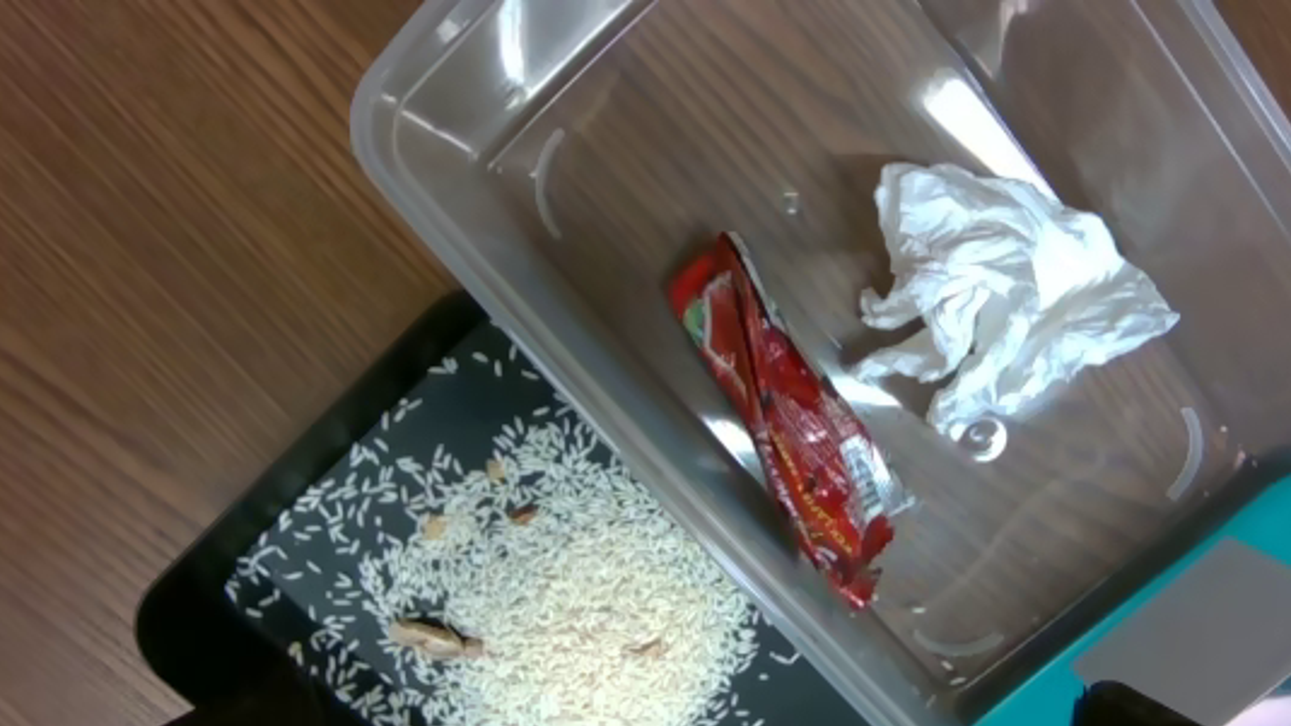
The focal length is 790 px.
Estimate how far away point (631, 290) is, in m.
0.292
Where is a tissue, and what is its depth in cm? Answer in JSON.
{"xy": [1012, 293], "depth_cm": 24.5}
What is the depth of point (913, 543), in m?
0.321
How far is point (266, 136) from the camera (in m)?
0.275
